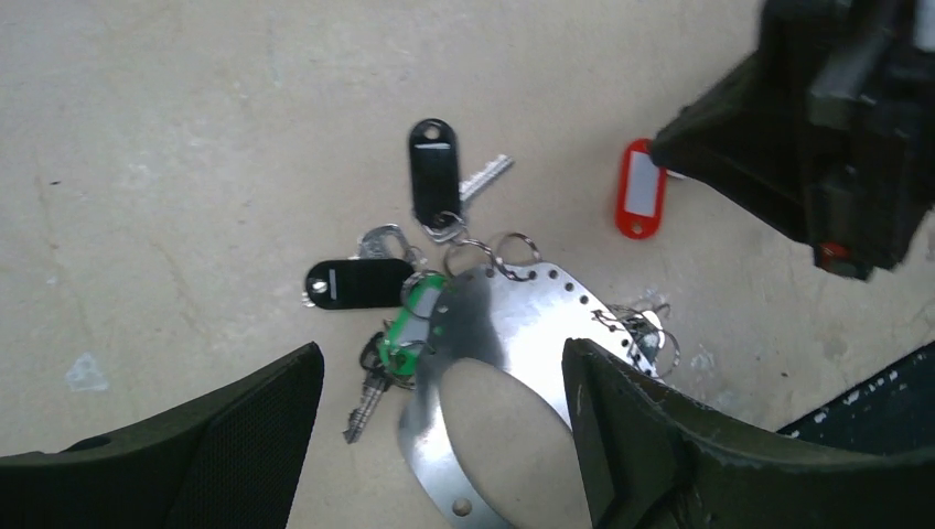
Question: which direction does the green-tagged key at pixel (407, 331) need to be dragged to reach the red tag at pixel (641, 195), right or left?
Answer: right

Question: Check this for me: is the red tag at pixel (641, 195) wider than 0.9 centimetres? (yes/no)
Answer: Yes

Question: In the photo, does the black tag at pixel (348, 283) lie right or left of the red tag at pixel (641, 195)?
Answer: left

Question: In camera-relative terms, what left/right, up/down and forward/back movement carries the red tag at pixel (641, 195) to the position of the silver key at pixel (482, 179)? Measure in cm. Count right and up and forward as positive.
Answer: (-7.5, 0.7, -0.5)

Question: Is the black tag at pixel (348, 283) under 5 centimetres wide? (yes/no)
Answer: Yes

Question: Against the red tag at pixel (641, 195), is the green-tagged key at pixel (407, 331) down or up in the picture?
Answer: down

